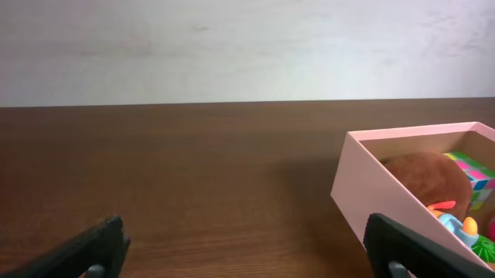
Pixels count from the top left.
1. How far to the side of the end effector does the brown plush toy lie in cm?
right: 20.4
2. What's the range from the camera to the brown plush toy in cm?
27.7
